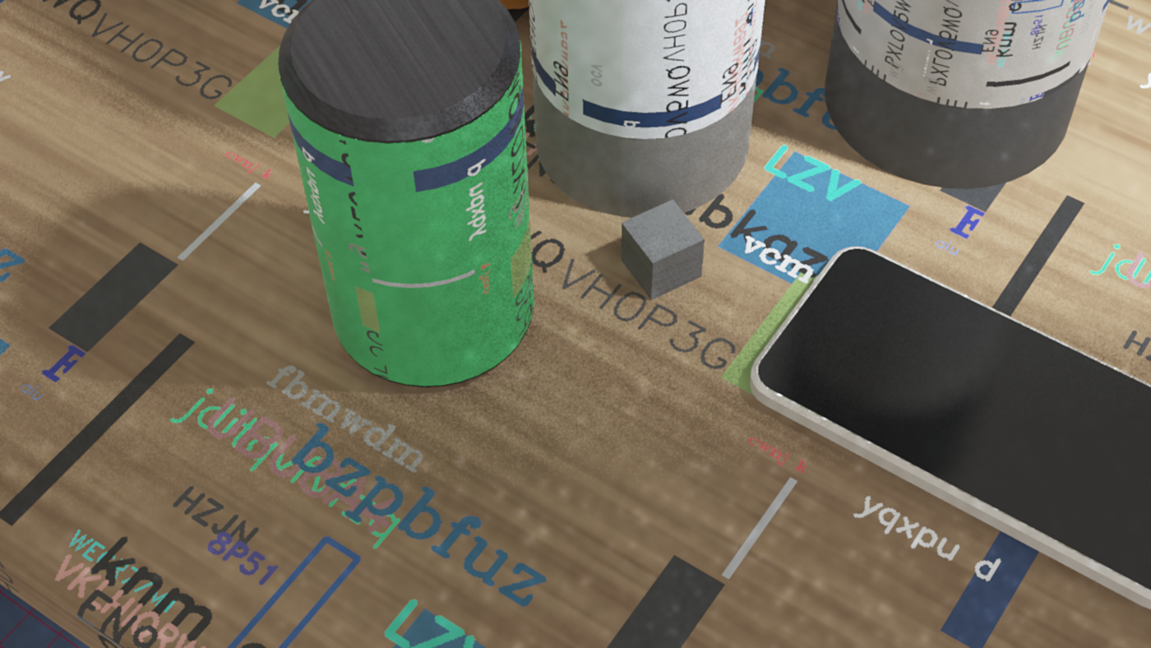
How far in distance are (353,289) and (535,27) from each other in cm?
10.7

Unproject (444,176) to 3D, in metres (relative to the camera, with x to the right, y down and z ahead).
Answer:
(-0.035, -0.040, 0.453)

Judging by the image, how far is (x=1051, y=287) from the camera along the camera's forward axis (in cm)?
55.5

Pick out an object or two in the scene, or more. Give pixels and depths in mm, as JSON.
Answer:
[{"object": "block", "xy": [662, 249], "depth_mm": 542}]

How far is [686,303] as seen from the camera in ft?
1.816

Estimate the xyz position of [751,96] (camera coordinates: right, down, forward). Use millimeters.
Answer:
(59, -76, 563)

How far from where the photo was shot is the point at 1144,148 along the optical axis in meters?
0.591

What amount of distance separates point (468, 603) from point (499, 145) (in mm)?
134

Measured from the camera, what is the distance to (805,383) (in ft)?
1.719

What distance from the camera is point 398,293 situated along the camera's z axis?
491 mm

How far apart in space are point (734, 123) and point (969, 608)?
17.6cm

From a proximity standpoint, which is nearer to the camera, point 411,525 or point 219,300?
point 411,525

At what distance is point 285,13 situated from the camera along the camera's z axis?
0.637 m

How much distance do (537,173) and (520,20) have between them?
0.252 ft

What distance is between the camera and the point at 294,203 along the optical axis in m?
0.581

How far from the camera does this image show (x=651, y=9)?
0.498 m

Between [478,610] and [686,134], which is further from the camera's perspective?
[686,134]
